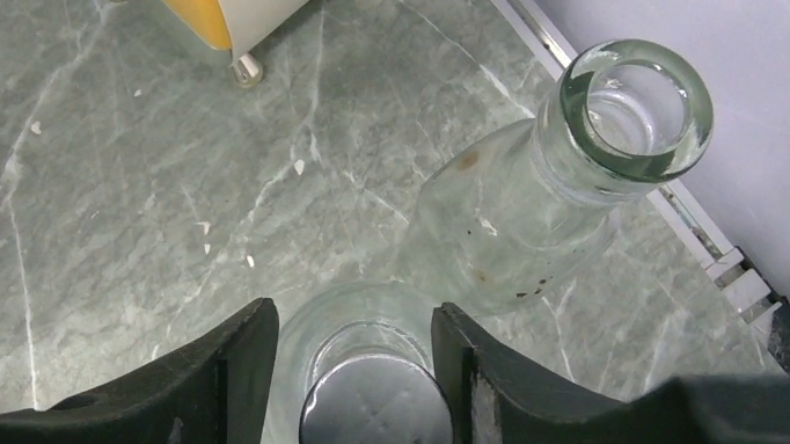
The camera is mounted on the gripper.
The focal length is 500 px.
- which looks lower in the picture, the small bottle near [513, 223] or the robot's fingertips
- The robot's fingertips
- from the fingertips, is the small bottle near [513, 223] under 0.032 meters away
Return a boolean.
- False
